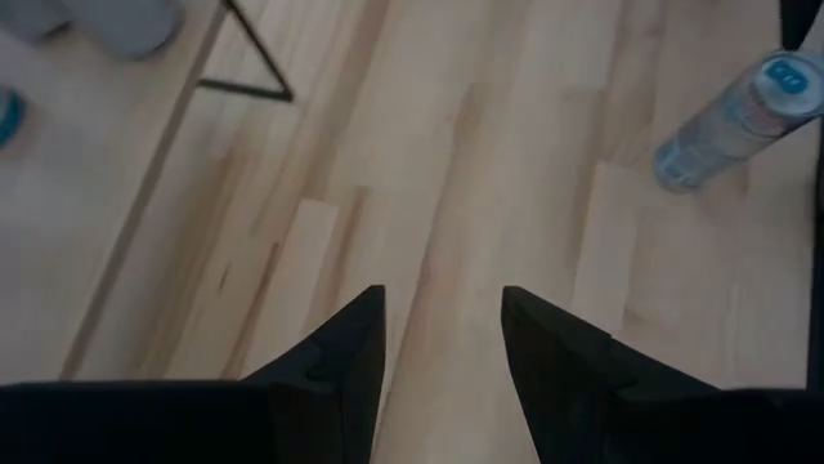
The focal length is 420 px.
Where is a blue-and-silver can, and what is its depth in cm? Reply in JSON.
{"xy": [770, 102], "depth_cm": 27.1}
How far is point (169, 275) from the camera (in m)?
0.41
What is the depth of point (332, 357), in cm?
6.6
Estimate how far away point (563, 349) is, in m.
0.07
